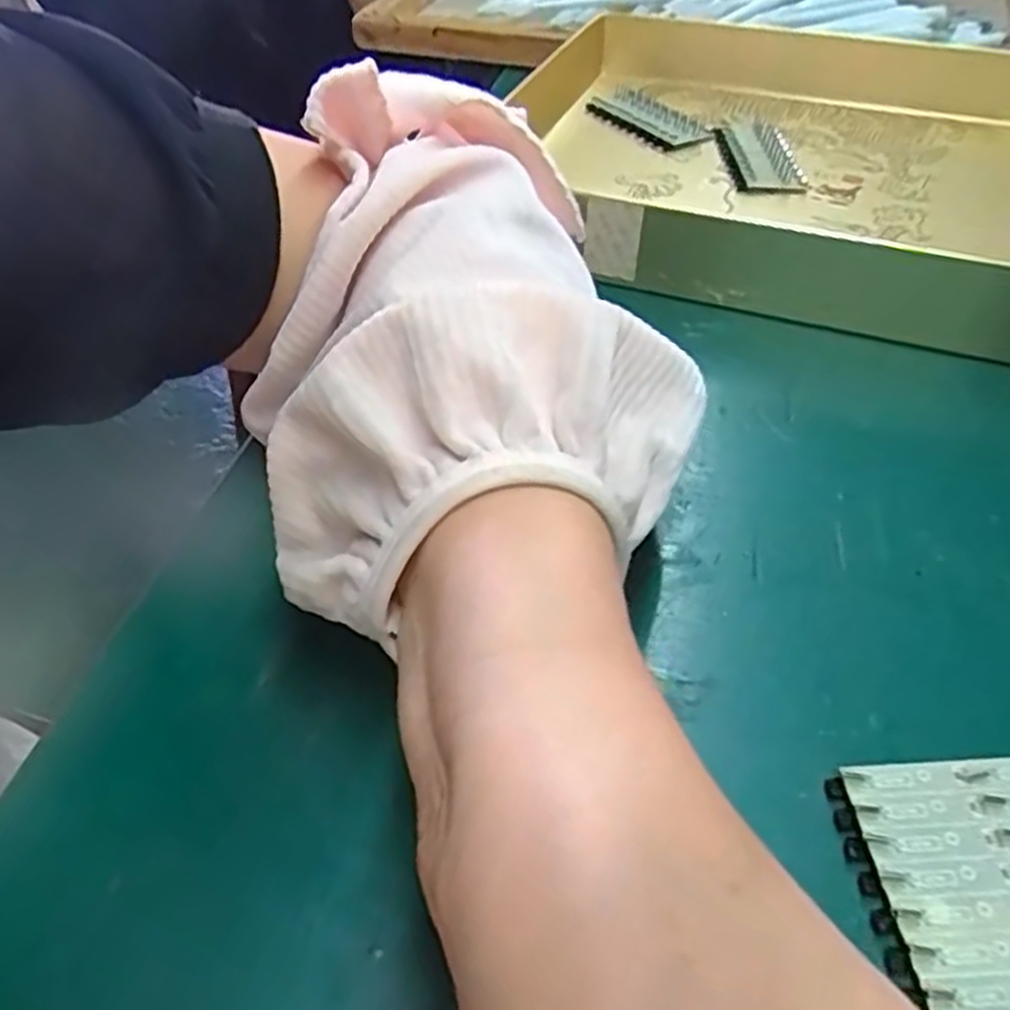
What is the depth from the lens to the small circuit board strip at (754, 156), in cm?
45.6
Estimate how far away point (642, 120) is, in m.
0.49
